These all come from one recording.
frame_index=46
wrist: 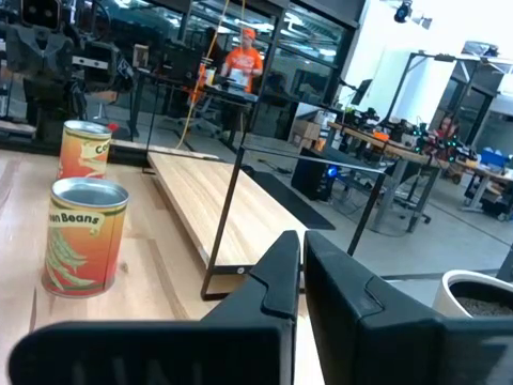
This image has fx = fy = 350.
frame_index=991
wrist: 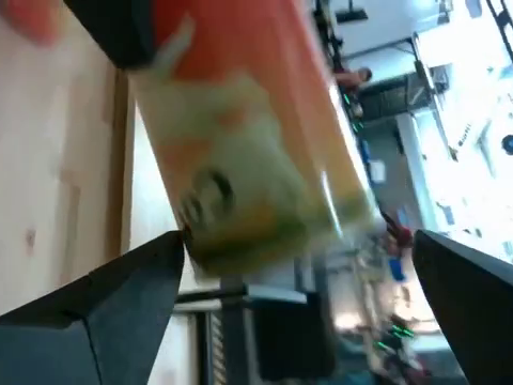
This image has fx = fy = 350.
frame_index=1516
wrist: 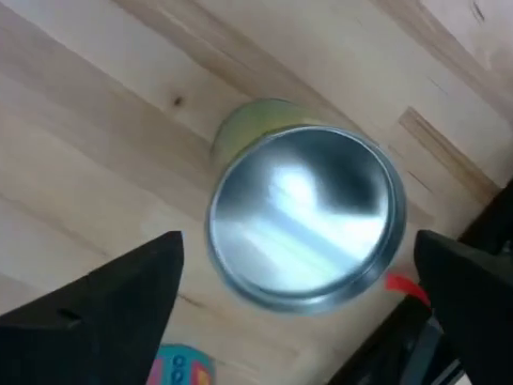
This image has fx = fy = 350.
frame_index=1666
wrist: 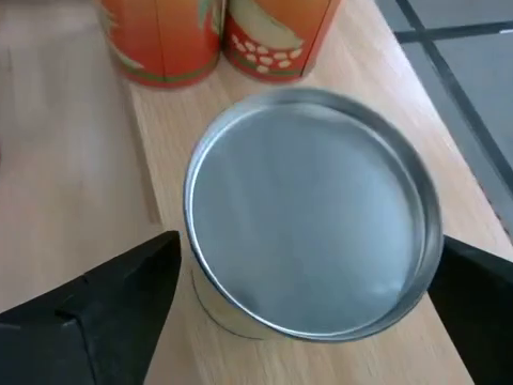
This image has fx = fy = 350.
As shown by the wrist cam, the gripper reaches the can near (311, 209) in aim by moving up.
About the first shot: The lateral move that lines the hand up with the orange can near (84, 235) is 180 millimeters left.
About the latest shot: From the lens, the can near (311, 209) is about 98 millimeters away.
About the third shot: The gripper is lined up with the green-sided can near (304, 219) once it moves 1 millimeter left and 3 millimeters up.
